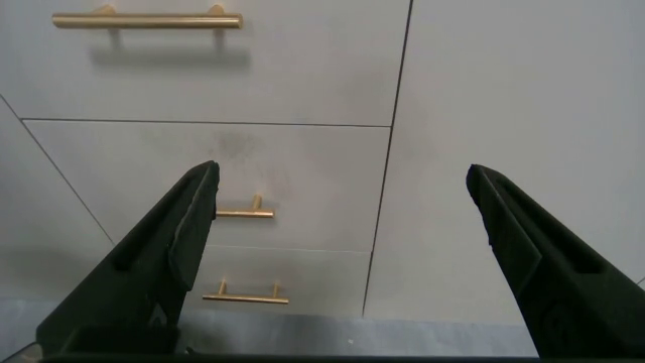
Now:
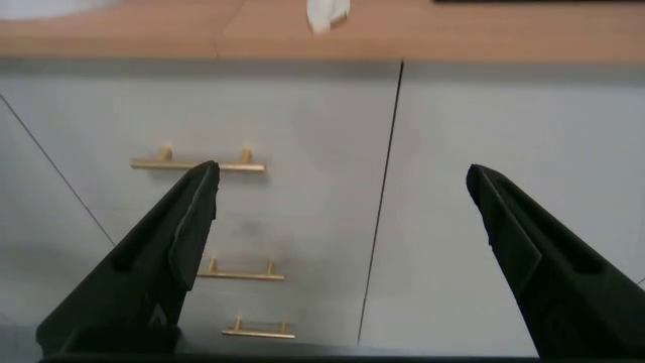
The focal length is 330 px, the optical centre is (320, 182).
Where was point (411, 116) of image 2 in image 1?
out of view
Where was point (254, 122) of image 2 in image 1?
out of view
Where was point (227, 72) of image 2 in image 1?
out of view
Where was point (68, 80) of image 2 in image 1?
out of view
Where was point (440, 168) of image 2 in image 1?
[478, 39]
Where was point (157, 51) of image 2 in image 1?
out of view
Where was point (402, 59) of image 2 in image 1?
out of view
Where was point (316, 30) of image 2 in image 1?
out of view
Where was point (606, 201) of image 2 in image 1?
out of view
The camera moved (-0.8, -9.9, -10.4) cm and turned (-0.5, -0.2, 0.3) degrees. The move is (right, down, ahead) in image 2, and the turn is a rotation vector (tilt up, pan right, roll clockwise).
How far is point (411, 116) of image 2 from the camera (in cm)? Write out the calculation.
Match in image 1: out of view, so can't triangulate
Depth: about 30.9 cm
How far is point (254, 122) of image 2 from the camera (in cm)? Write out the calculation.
Match in image 1: out of view, so can't triangulate
Depth: about 32.3 cm
